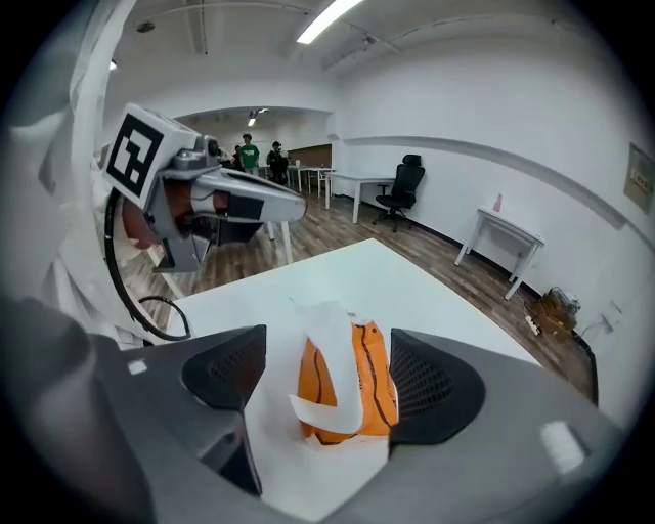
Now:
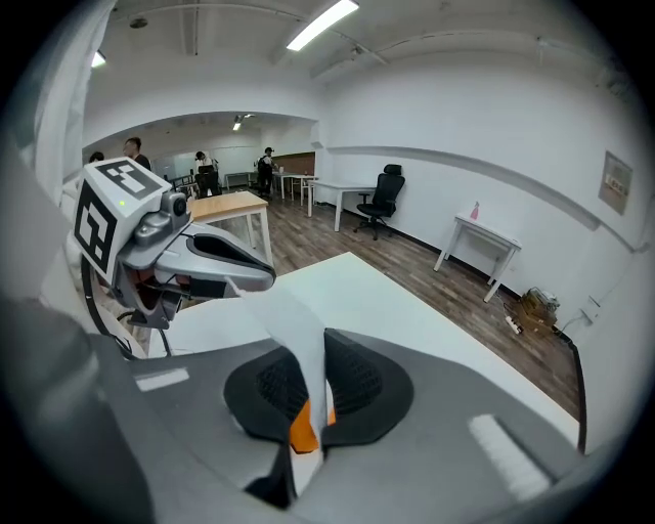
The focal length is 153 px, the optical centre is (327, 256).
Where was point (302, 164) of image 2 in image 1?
[318, 157]
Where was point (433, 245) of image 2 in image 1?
[454, 238]
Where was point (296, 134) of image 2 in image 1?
[311, 127]
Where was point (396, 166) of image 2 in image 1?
[415, 156]
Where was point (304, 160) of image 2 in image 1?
[320, 152]
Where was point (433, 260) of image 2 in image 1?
[454, 254]
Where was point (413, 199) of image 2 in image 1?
[434, 190]
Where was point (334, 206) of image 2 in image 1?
[352, 198]
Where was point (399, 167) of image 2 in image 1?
[419, 157]
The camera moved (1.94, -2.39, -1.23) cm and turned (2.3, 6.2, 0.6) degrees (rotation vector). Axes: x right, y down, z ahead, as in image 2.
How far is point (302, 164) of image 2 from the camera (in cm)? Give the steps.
Match in image 1: (318, 157)
Lens distortion: too large to triangulate
Depth ~ 392.6 cm
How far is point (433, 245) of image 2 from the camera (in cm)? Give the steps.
Match in image 1: (454, 238)
Lens distortion: too large to triangulate
Depth ~ 200.3 cm
